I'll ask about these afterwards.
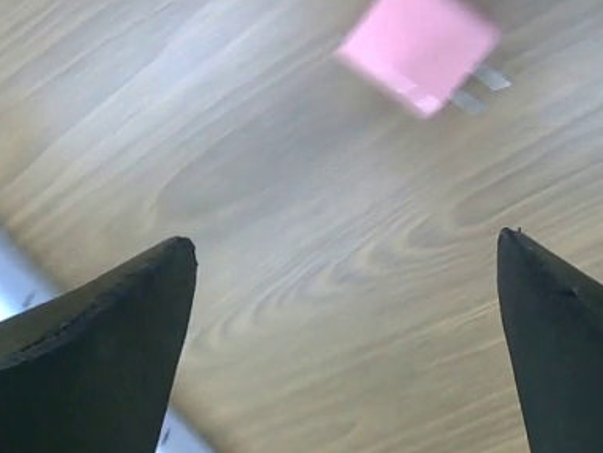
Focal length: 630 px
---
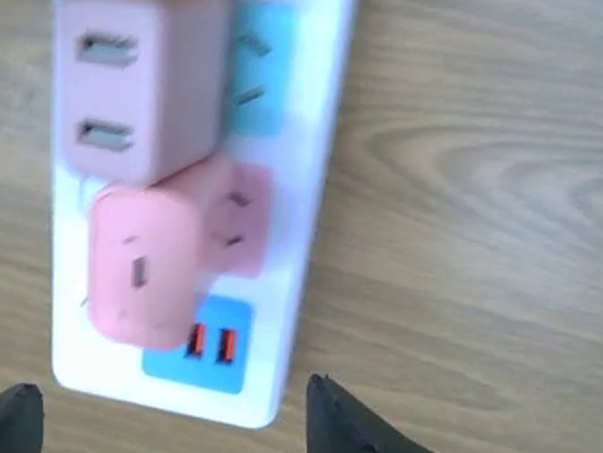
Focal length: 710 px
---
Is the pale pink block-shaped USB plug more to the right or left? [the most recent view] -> left
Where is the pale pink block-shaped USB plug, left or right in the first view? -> right
